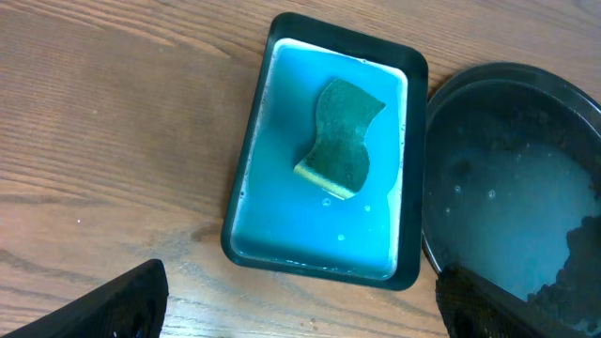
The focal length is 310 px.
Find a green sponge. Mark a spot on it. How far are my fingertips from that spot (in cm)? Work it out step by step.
Where the fingertips would meet: pixel (299, 277), depth ≈ 9.5 cm
Green sponge: pixel (334, 165), depth ≈ 30.5 cm
Forward = object depth - fingertip depth = 30.5 - 9.5 = 21.0 cm
Right of the fingertips ≈ 3.3 cm
Down from the fingertips ≈ -3.8 cm
Straight-line distance = √(forward² + right² + down²) = √(21.0² + 3.3² + (-3.8)²) = 21.6 cm
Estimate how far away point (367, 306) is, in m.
0.31
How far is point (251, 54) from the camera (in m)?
0.35
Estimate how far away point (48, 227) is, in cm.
26.7
